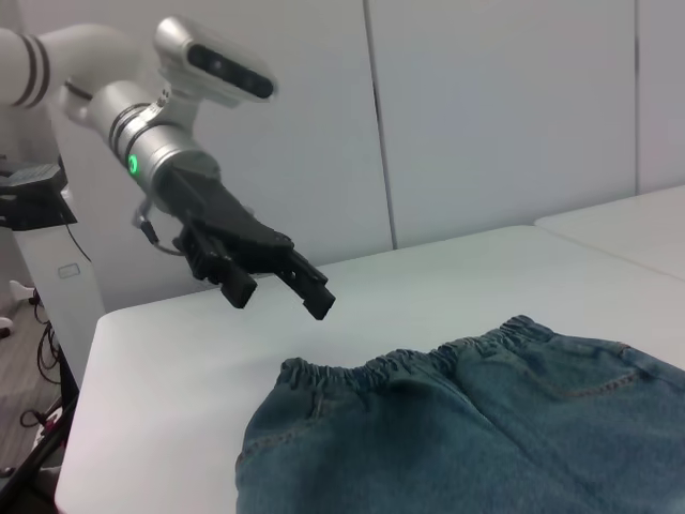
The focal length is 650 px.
For the spot at (64, 329) versus the spot at (50, 401), closer to the camera is the spot at (64, 329).
The estimated distance from the spot at (122, 172) to the spot at (470, 444) is 577mm.
As for the spot at (649, 489) and the spot at (122, 172), the farther away is the spot at (122, 172).
Going straight from the spot at (649, 489) to the spot at (64, 329) covers 1461mm.
The spot at (490, 260) sits 806mm from the camera.
Measured point to point, the spot at (490, 260) and the spot at (50, 401) are 1678mm apart.
The estimated depth of the spot at (613, 497) from the camera is 367mm.
The image puts the spot at (470, 444) at a depth of 409mm.
